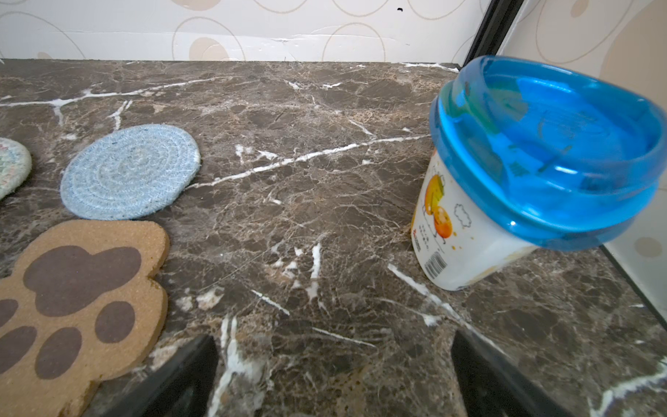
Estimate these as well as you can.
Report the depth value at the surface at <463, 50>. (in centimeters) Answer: About 39.9 centimeters
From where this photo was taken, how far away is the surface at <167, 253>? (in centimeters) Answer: About 17.6 centimeters
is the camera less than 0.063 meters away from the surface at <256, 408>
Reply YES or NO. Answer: NO
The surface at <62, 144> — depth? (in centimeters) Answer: About 23.3 centimeters
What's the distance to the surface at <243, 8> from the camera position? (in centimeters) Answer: About 33.7 centimeters
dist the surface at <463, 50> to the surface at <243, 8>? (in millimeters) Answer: About 344 millimeters
